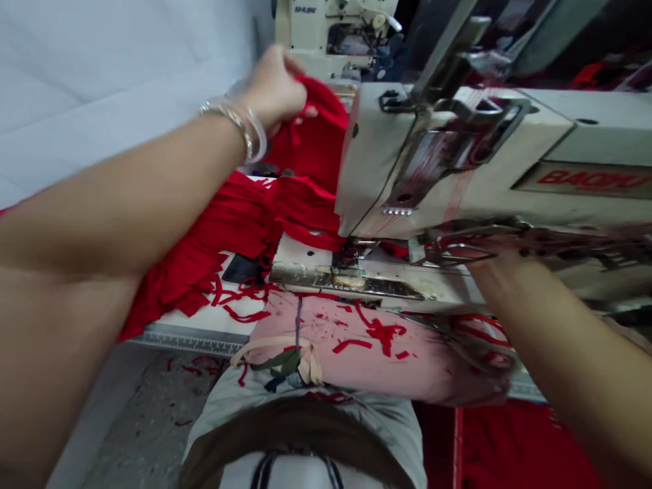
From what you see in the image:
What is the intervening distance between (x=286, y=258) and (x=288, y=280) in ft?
0.139

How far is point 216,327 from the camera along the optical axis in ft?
0.948

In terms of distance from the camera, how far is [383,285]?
27.4 cm

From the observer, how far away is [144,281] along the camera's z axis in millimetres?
268

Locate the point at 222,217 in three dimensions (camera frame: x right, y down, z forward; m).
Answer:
(-0.187, -0.066, 0.358)

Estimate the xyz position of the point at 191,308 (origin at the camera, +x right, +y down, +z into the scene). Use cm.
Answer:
(-20.8, 13.3, 29.7)

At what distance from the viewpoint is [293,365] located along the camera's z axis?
10.72 inches

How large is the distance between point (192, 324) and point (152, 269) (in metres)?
0.123

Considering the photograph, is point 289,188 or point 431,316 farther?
point 431,316

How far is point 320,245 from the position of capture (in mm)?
296

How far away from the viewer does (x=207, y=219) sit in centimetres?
35.6

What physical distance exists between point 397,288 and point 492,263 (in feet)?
0.318

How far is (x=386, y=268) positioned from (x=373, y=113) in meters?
0.227

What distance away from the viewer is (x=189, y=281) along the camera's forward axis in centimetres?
28.3

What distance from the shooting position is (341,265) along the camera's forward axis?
28.3cm

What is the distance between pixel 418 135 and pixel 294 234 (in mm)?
211

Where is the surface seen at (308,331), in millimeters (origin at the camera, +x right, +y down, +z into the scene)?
(-25, 163, 296)

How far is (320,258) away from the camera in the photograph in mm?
286

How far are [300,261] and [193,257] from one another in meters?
0.172

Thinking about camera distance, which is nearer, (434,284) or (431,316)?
(434,284)
